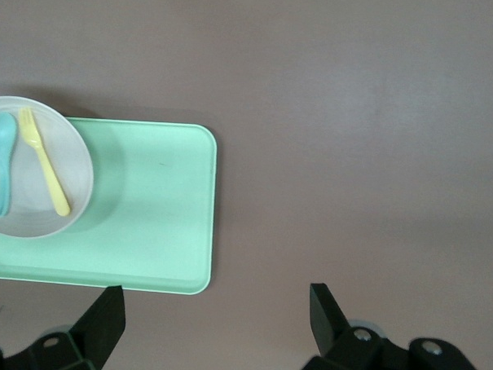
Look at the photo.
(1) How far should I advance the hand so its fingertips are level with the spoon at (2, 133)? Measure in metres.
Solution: 0.298
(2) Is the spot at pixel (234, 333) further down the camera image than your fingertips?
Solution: yes
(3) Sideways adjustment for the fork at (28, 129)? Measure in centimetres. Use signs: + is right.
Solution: -28.6
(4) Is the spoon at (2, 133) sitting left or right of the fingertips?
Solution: left
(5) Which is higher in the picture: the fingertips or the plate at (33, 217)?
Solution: the plate at (33, 217)
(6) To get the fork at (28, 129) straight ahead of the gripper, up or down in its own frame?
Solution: up
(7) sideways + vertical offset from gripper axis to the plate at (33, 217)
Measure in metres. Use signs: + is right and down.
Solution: (-0.304, 0.041)
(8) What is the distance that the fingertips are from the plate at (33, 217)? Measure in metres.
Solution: 0.444
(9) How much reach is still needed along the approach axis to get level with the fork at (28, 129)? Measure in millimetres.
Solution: 298
